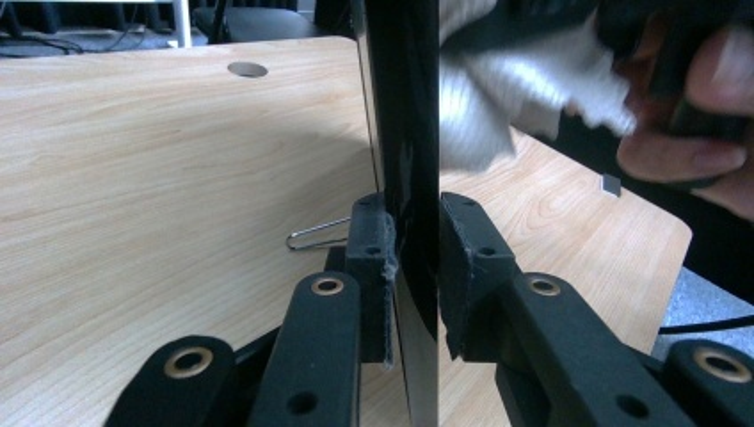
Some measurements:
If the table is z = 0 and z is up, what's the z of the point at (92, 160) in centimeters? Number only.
0.0
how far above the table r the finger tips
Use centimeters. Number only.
13.3
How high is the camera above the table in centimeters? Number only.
20.7
